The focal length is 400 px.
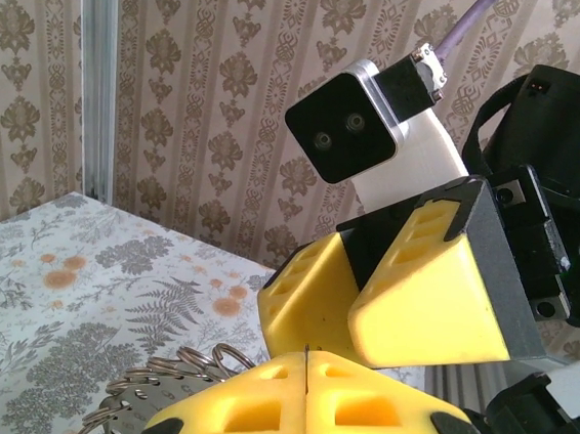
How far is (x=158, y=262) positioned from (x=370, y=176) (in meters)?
0.541

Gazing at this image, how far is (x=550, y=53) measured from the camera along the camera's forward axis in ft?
1.720

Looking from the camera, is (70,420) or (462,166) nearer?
(462,166)

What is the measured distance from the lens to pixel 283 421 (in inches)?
2.47

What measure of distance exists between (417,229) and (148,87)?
0.709 metres

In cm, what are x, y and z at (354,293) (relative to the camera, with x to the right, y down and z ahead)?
(2.6, 3.0, 15.8)

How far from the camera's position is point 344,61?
23.83 inches

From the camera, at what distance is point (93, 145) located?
2.561 feet

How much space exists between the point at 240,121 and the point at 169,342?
0.379 meters

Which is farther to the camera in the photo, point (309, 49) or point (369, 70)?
point (309, 49)

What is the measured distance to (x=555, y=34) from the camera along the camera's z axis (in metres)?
0.515

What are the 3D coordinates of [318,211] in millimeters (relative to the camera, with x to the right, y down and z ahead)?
(50, -10, 711)

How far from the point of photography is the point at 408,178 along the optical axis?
0.590 feet

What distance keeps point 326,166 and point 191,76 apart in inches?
22.96

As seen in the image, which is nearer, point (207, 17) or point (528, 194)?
point (528, 194)

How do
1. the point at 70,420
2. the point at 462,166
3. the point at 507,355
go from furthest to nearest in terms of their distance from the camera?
the point at 70,420 > the point at 462,166 > the point at 507,355

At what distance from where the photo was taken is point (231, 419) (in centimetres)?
7.1

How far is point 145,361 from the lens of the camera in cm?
48.0

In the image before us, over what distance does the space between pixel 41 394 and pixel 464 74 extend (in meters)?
0.659

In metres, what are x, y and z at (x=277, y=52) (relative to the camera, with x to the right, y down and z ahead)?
(-0.020, -0.258, 0.631)

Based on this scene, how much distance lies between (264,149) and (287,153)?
4.2cm

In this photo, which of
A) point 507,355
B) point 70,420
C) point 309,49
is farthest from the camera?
point 309,49

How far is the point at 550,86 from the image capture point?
19.2 centimetres
